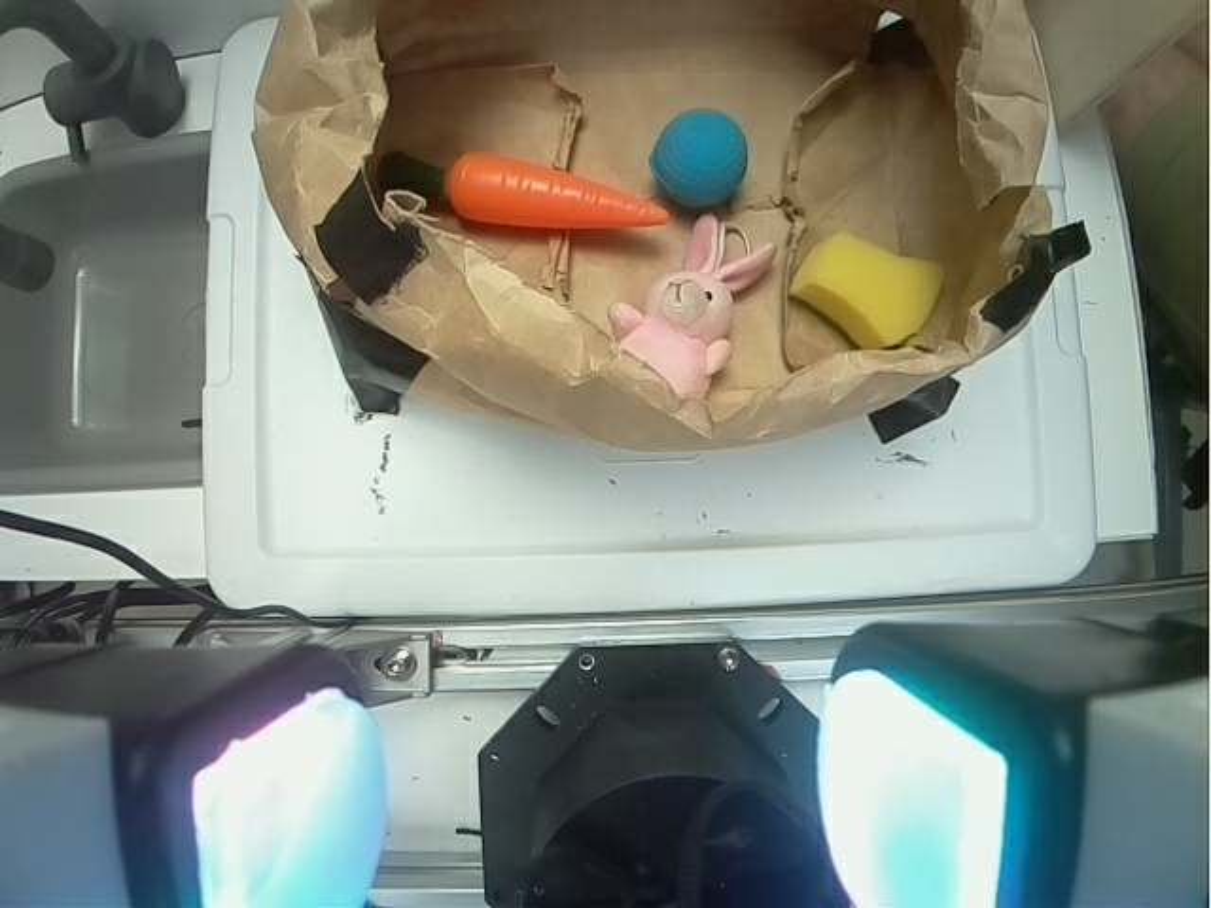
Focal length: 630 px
Can you estimate how wide the blue ball actually is?
Answer: 4 cm
How far back from the lens is the blue ball?
Answer: 26 cm
